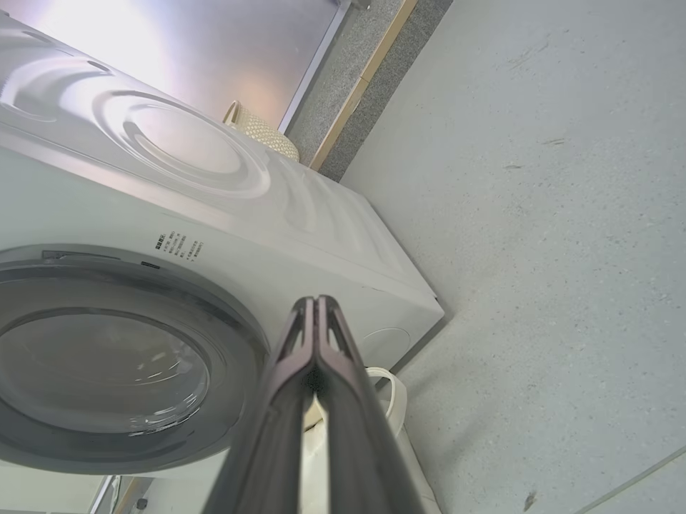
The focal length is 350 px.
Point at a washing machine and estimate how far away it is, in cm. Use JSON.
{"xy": [100, 240], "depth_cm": 38.9}
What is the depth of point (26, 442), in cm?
54.2
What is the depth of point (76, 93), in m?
0.457
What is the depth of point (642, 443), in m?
0.347
